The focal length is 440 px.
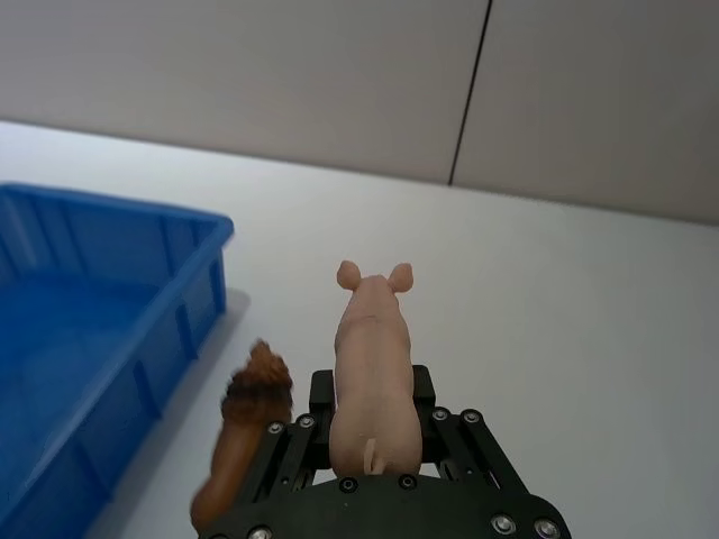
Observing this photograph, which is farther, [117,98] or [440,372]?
[117,98]

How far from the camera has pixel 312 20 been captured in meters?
0.469

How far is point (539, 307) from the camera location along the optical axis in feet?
1.223

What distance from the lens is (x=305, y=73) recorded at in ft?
1.643

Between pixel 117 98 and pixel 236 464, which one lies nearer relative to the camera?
pixel 236 464

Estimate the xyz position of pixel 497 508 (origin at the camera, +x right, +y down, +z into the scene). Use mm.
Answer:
(33, 56, 103)

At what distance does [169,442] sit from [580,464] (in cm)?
23.5

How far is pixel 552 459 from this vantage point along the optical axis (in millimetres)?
256

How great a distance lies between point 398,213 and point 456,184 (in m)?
0.118

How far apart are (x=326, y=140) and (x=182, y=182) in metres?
0.176

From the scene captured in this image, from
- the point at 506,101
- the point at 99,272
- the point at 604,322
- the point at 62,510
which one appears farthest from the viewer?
the point at 506,101

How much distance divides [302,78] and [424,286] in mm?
290

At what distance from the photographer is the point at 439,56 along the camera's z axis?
1.550 ft

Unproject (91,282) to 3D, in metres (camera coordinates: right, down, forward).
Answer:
(-0.205, 0.010, 0.339)

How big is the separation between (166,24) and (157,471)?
1.552 feet

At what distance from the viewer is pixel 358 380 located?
0.483ft

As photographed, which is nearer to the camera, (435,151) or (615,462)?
(615,462)

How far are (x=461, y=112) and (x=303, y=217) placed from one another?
21.8cm

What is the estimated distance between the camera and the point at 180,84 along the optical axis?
526 millimetres

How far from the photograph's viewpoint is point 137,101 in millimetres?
545

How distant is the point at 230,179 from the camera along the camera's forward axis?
506mm

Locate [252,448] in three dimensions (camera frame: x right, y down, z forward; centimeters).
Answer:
(-4.5, 7.7, 18.9)

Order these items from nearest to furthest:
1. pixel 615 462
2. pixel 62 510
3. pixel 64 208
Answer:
1. pixel 62 510
2. pixel 615 462
3. pixel 64 208
